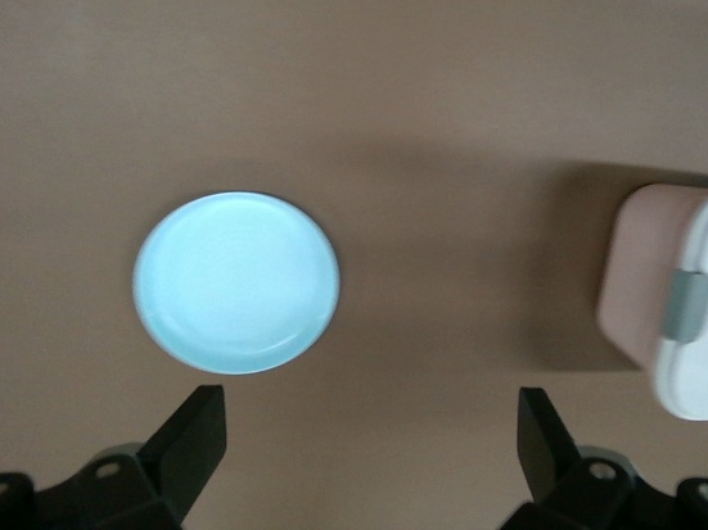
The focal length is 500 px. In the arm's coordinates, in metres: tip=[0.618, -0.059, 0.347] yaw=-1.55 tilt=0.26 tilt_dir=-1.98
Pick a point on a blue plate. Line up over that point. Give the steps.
Blue plate: pixel (237, 272)
Spot straight below the gripper: (309, 226)
Error right in the picture: about -0.072 m
Error up in the picture: about -0.044 m
Picture right, in the arm's axes = (cos(yaw), sin(yaw)) = (cos(-1.55), sin(-1.55)) = (0.021, -1.000)
Picture up, in the arm's axes = (-sin(yaw), cos(yaw)) = (1.000, 0.021)
Move = error right * picture right + error up * picture up = -0.072 * (0.021, -1.000) + (-0.044) * (1.000, 0.021) = (-0.046, 0.071) m
New position = tip + move = (0.618, -0.059) + (-0.046, 0.071) = (0.572, 0.012) m
Distance to move = sqrt((-0.046)^2 + 0.071^2) = 0.085 m
Already lined up (within 0.02 m)? 0.085 >= 0.02, so no
